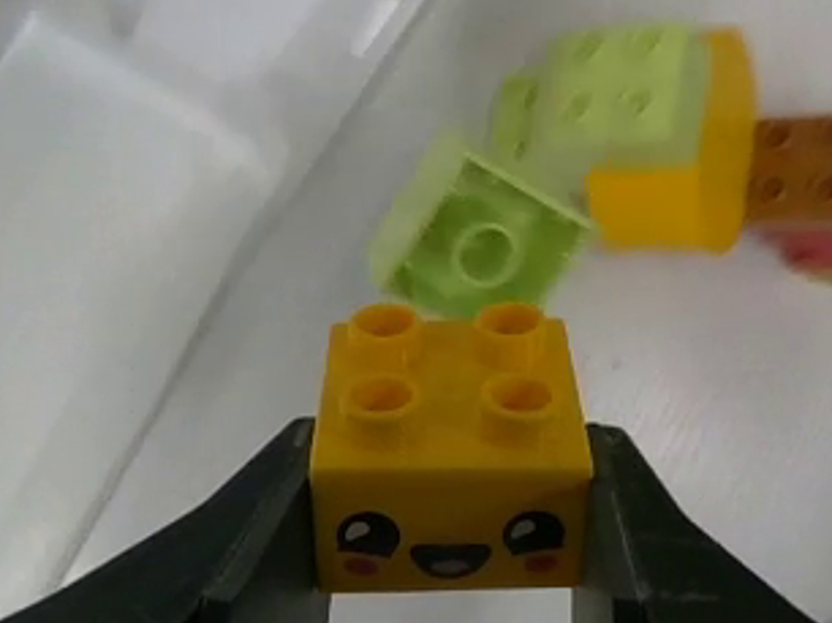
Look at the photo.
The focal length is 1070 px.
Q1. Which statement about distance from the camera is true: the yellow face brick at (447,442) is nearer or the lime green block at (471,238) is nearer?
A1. the yellow face brick is nearer

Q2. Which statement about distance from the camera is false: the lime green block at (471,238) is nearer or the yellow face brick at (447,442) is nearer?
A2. the lime green block is nearer

